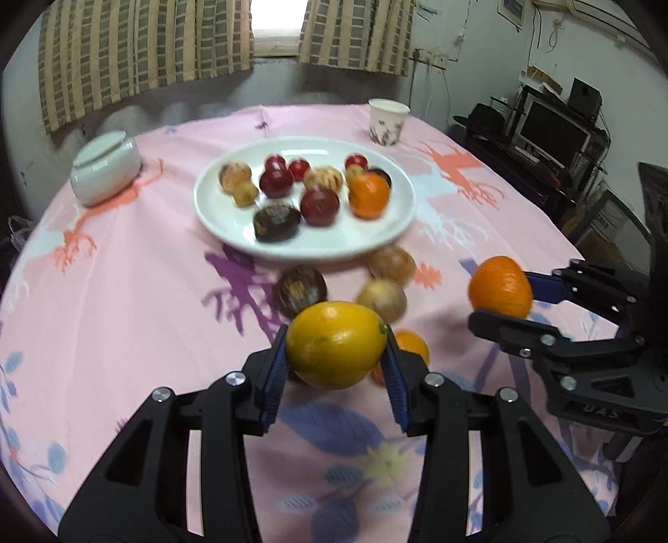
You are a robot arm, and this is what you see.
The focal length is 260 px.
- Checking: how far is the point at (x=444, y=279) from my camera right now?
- The point at (x=444, y=279) lies at roughly 23.8 centimetres from the camera.
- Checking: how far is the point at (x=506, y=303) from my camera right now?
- The point at (x=506, y=303) lies at roughly 11.4 centimetres from the camera.
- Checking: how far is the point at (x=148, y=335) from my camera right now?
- The point at (x=148, y=335) lies at roughly 16.3 centimetres from the camera.
